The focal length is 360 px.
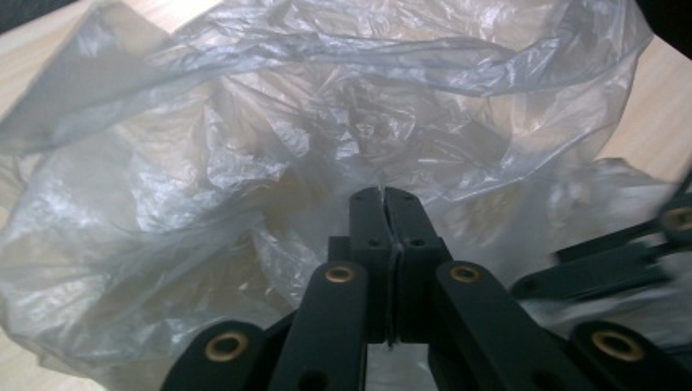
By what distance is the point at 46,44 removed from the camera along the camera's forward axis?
312mm

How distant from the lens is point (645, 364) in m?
0.055

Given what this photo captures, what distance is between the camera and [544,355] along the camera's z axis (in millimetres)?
50

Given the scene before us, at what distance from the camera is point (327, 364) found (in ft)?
0.173

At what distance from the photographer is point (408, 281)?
79mm

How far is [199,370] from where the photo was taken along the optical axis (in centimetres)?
5.1

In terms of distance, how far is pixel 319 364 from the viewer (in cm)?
5.2

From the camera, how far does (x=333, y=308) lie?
0.207ft
